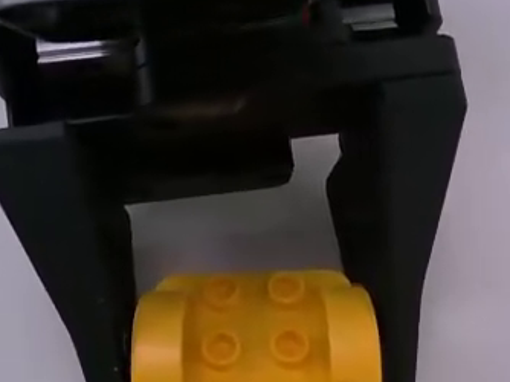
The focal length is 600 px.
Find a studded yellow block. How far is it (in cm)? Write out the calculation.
Pixel: (281, 344)
Endpoints: (132, 355), (377, 345)
Size in the image = sqrt((377 - 132)**2 + (355 - 345)**2) = 245 px
Actual size ~ 5.3 cm
Distance from the camera = focal length * actual size / size in the image = 600 * 5.3 / 245 = 13.0 cm
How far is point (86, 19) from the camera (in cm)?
8.1
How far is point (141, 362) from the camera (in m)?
0.129
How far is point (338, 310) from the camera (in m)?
0.136
